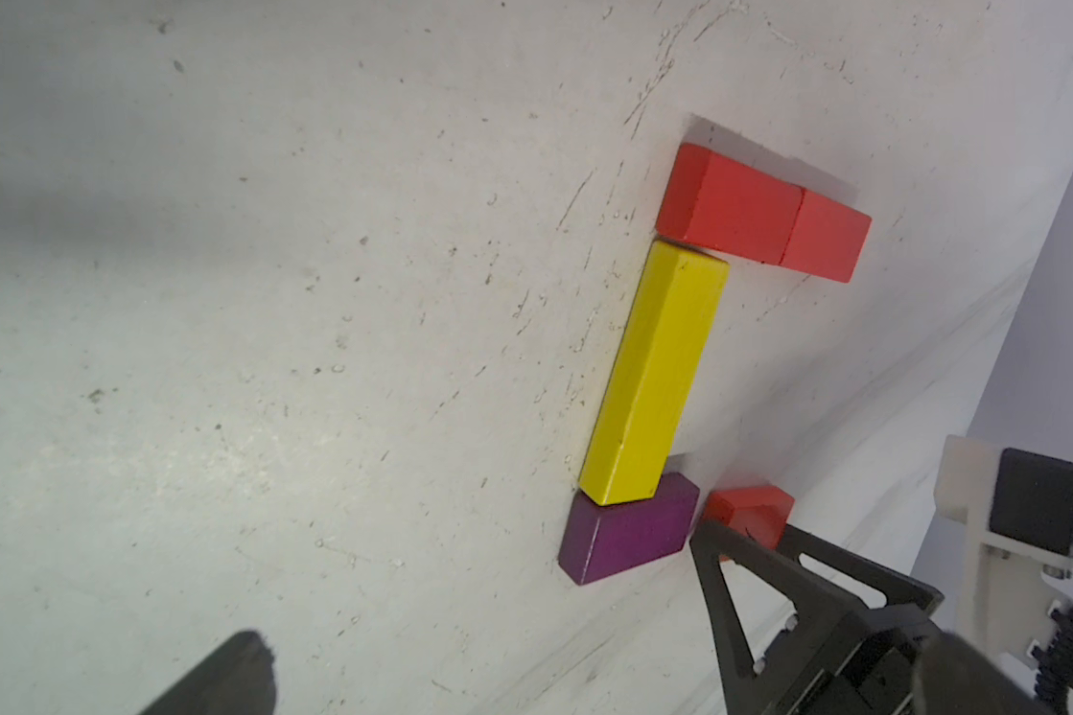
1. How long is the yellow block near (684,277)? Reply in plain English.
close to 3.5 in
